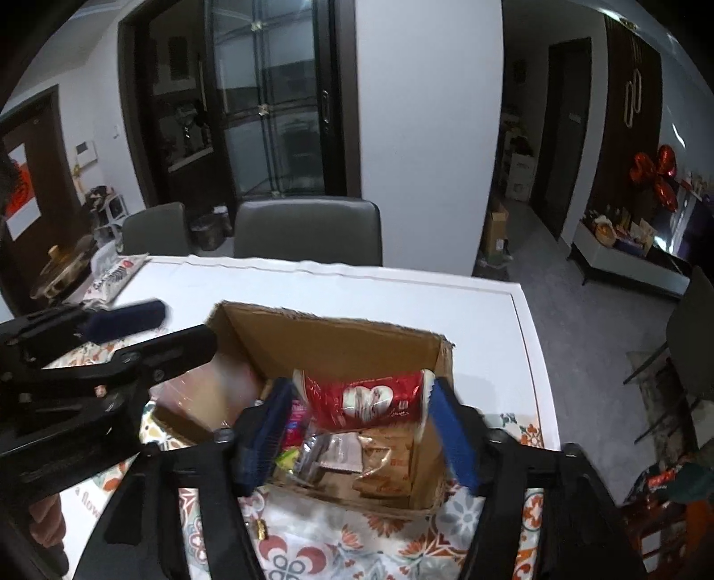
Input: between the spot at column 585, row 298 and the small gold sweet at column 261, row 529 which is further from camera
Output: spot at column 585, row 298
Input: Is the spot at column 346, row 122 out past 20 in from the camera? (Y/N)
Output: Y
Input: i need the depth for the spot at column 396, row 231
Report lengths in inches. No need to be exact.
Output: 51
